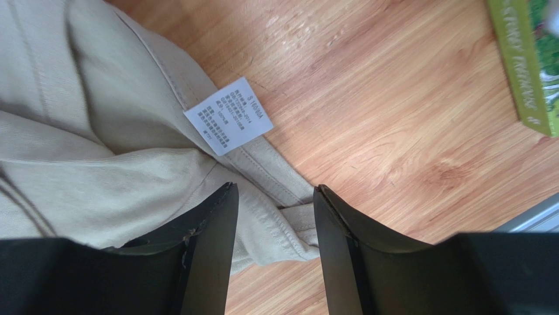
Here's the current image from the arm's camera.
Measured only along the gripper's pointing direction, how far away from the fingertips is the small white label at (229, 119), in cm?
That'd be 2.3 centimeters.
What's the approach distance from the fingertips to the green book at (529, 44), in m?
Approx. 0.060 meters.
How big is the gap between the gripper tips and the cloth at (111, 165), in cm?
The fingertips are 8.9 centimeters from the cloth at (111, 165).
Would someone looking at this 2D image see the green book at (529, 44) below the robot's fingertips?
No.
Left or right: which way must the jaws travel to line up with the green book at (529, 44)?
Right, judging by the image.
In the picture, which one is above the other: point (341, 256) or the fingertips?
The fingertips appear above point (341, 256) in the picture.
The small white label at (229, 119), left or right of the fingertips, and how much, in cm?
About 2.3 centimeters to the left, I think.
